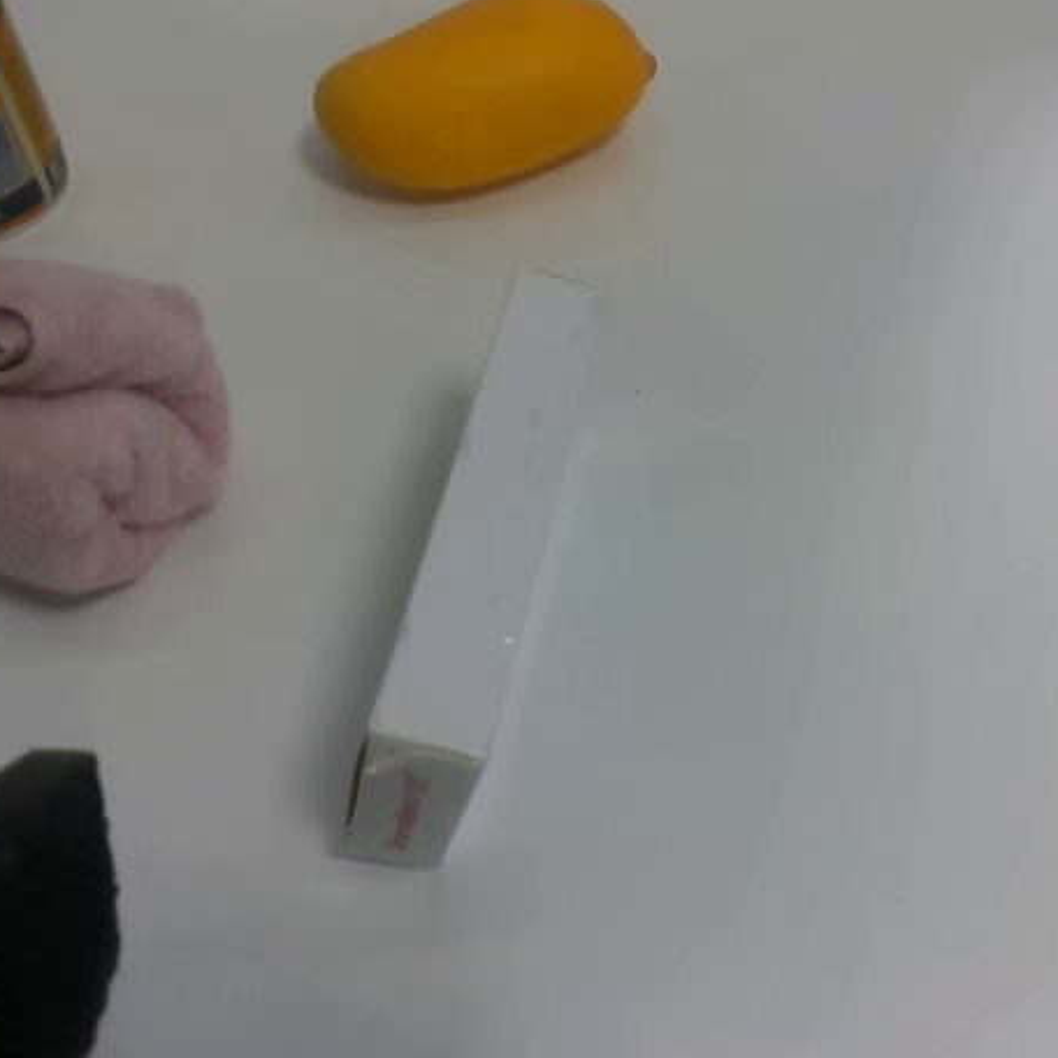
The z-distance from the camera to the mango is 513 mm.
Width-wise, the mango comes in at 64 mm.
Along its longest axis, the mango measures 118 mm.
